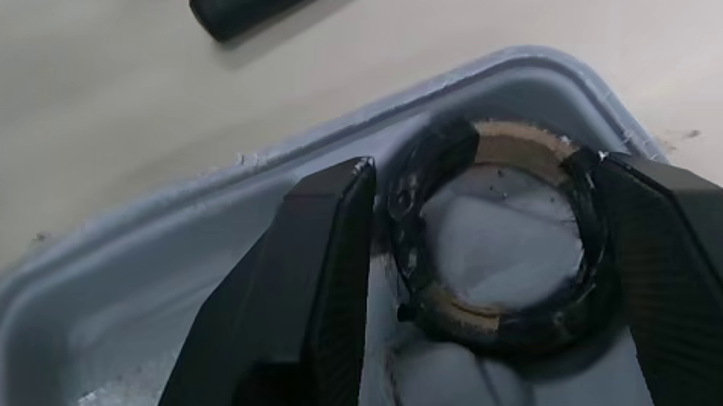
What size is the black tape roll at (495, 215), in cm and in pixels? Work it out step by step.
Actual size ≈ 4.3 cm
Opposite edges: (479, 122), (521, 355)
Apparent size = √((521 − 479)² + (355 − 122)²) = 237 px
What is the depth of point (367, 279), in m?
0.105
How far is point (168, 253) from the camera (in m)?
0.113
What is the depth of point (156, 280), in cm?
11.6
